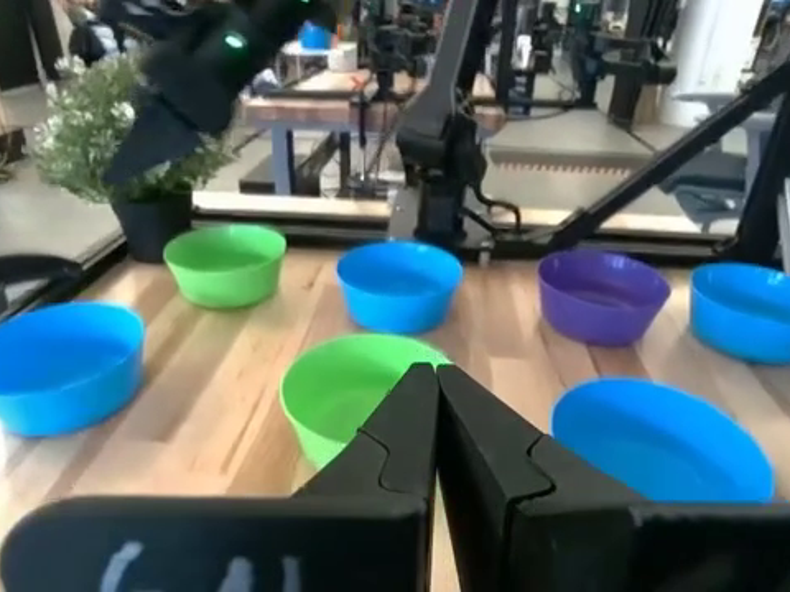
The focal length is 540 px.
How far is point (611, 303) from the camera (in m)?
0.539
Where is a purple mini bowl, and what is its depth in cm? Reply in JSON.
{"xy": [604, 290], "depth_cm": 54.7}
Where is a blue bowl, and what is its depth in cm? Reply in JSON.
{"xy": [48, 367], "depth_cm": 41.7}
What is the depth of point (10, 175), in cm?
390.5
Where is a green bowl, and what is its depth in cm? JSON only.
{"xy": [341, 379], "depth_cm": 40.4}
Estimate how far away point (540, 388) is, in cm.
42.5
